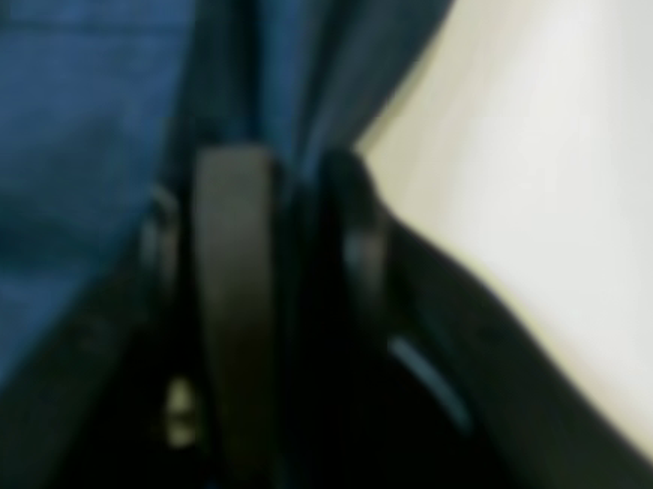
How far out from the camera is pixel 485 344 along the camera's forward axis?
82 mm

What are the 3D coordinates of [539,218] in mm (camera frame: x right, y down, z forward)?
(28, -3, 112)

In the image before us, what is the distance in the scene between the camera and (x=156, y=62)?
0.396ft

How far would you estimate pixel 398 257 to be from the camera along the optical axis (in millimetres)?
94

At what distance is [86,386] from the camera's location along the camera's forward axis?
0.07 metres

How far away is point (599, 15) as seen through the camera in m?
0.12

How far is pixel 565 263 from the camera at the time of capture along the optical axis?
0.365 ft

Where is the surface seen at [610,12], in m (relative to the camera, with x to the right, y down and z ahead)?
(0.039, -0.032, 0.117)

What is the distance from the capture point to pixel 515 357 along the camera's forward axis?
0.08 metres

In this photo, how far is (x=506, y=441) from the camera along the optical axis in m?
0.07

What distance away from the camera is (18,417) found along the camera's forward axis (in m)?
0.07

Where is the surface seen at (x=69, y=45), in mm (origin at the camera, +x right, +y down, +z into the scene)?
(-39, -30, 123)
